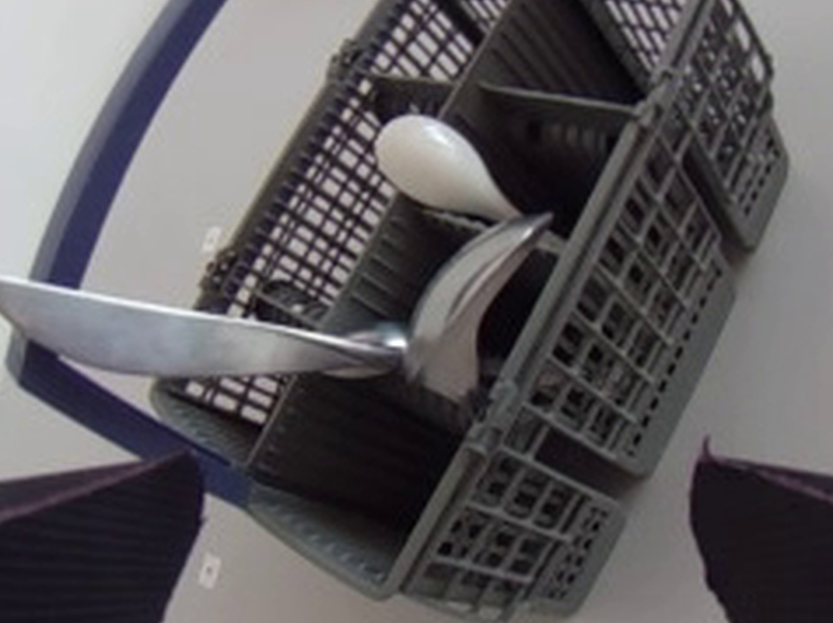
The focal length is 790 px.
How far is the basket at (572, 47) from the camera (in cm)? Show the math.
Physical size ≈ 18.5 cm
Edge pixels: (287, 146), (703, 364)
Apparent size = √((703 - 287)² + (364 - 146)²) = 470 px
Distance = focal length × physical size / apparent size = 790 × 18.5 / 470 = 31.1 cm
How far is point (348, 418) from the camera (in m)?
0.268
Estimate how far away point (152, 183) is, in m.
0.636
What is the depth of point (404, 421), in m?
0.284
